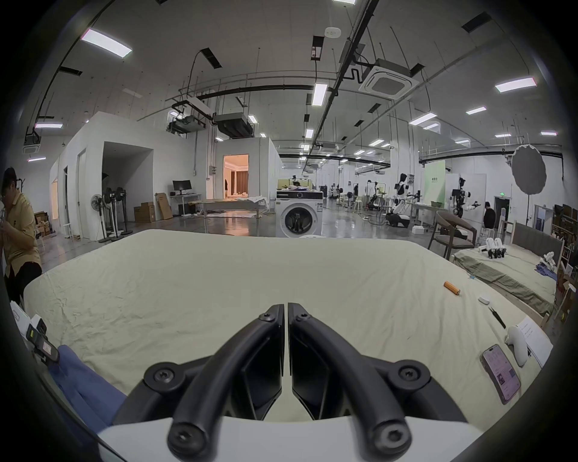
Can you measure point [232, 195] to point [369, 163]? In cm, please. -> 668.3
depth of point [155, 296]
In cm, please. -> 36.9
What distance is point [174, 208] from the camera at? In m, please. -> 5.117
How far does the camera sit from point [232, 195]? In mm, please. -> 7244
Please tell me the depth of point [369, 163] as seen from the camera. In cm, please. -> 735.6
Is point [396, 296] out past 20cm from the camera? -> Yes.
